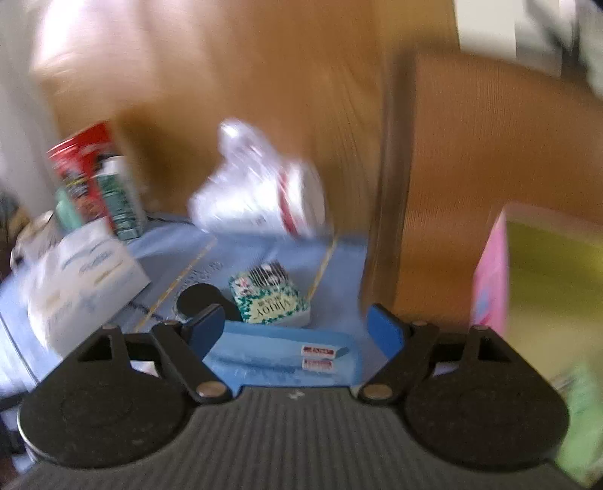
Question: Compare the depth of pixel <242, 6> and pixel <218, 144>; which is closer to the camera? Return JSON.
Answer: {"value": "pixel <242, 6>"}

Question: How far away from the viewer does pixel <472, 222> sit? In inches, please. Return JSON.
Answer: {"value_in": 10.5}

Question: please estimate depth for pixel <499, 131>
In inches, please. Return JSON.
Answer: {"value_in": 8.5}

Question: Can you tell me which is farther away, pixel <393, 299> or pixel <117, 88>? Return JSON.
Answer: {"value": "pixel <117, 88>"}

Question: What's the distance from my viewpoint to pixel <345, 9>? In inches, please. Return JSON.
Answer: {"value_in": 8.7}

